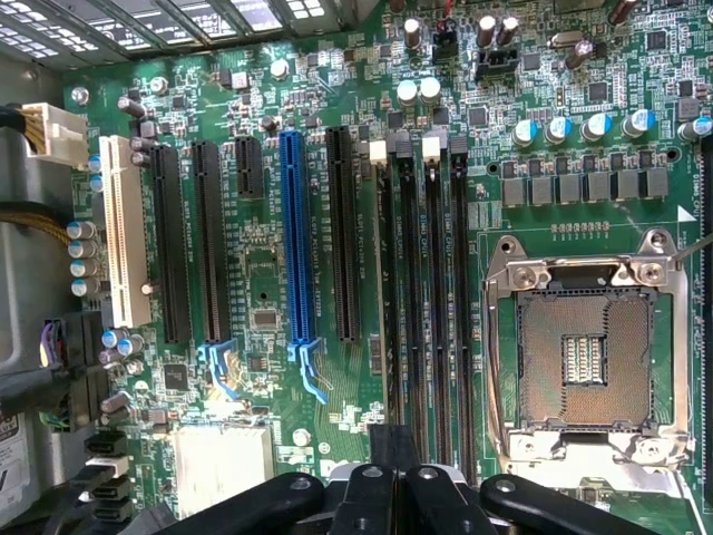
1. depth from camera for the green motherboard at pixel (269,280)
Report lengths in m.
Close to 0.200m.
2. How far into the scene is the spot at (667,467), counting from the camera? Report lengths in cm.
Its depth is about 17.1cm.
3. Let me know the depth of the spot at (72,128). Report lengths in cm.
20.1cm.
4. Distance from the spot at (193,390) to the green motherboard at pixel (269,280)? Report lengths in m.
The distance is about 0.067m.
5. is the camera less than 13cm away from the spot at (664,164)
Nope
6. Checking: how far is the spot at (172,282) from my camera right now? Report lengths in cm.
I'd estimate 19.8cm.
